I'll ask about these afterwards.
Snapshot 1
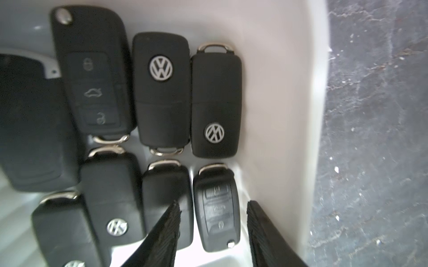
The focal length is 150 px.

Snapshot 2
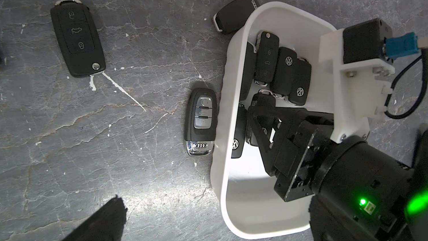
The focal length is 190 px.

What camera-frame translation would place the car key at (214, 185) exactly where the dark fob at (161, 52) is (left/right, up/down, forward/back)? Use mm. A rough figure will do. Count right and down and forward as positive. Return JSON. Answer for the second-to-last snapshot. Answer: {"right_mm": -29, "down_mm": -75, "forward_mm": -24}
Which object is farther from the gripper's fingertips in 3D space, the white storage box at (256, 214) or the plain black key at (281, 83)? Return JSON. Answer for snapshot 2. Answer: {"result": "plain black key"}
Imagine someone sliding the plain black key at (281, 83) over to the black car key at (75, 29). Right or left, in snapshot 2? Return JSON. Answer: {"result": "left"}
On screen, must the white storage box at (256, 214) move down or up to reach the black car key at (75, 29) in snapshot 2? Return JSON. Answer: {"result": "up"}
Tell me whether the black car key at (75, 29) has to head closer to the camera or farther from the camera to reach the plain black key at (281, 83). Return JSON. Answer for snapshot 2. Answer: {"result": "farther"}
